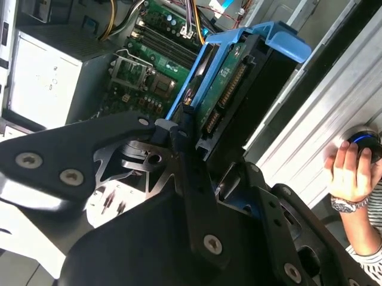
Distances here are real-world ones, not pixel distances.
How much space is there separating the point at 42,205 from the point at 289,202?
0.324 feet

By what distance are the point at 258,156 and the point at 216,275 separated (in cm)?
26.9

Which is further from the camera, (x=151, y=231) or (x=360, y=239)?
(x=360, y=239)

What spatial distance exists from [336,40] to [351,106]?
263 millimetres

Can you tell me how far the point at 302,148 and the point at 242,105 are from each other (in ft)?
1.466

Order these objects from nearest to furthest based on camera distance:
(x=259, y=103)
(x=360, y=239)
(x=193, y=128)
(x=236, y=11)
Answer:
(x=259, y=103) < (x=193, y=128) < (x=236, y=11) < (x=360, y=239)

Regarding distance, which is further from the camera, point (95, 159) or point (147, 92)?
point (147, 92)

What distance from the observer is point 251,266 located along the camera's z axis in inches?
2.73

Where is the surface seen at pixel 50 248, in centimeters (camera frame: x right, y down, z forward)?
(-3.6, 2.8, 6.1)

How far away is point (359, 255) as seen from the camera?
0.631 metres

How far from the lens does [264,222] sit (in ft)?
0.269

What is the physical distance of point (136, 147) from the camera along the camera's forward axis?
0.353 ft

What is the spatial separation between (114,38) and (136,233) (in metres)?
0.423

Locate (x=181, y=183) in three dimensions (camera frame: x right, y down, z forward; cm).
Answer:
(-0.3, 1.5, 8.2)

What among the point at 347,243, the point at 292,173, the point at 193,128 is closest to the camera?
the point at 193,128

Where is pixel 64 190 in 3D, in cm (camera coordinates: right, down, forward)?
(-3.4, 1.3, 6.4)

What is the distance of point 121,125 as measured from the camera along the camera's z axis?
0.100 m

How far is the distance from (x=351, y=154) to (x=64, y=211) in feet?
1.679

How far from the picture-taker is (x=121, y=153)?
10.5 cm

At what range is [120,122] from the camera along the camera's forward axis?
102 mm

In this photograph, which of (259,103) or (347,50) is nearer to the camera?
(259,103)

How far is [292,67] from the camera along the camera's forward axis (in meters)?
0.106

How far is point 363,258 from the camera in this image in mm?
622
